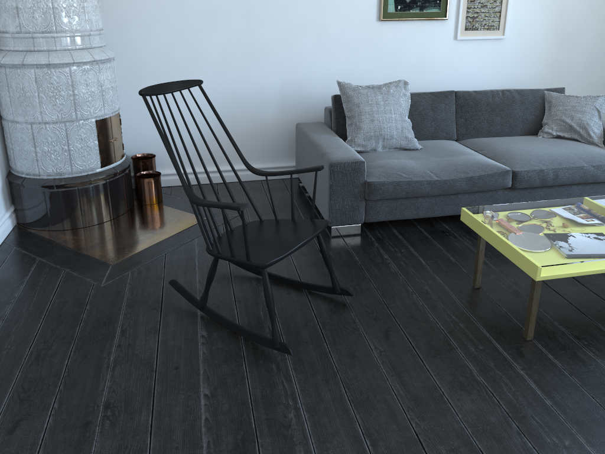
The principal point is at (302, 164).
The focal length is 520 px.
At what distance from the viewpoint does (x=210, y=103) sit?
2543mm

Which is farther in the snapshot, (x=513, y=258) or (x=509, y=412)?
(x=513, y=258)

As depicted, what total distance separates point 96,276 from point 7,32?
150 cm

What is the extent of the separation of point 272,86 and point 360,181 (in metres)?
1.26

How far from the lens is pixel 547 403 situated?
1.86 metres

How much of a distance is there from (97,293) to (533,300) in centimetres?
200

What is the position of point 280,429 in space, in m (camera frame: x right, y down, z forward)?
(-0.07, 0.89, 1.75)

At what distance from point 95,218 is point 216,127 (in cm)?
112

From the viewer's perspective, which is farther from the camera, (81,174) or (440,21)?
(440,21)

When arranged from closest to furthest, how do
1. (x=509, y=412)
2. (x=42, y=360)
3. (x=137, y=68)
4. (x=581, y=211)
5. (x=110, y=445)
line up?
(x=110, y=445), (x=509, y=412), (x=42, y=360), (x=137, y=68), (x=581, y=211)

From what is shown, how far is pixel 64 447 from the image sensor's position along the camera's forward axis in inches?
66.1

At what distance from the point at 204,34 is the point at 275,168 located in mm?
1156

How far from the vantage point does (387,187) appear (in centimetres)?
307

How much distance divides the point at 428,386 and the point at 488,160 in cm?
182

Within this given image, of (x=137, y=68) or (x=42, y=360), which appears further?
(x=137, y=68)

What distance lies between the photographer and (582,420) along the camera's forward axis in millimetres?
1788

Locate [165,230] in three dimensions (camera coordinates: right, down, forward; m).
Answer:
(-0.85, 0.41, 3.23)

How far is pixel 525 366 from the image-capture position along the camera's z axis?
6.73 ft

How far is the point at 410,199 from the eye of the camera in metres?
3.17

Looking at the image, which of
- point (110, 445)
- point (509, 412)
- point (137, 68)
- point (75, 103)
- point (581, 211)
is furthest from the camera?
point (581, 211)

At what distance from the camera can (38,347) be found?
7.08 ft

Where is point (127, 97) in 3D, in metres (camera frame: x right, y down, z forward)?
(-1.27, -0.49, 3.76)

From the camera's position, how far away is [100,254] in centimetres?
293
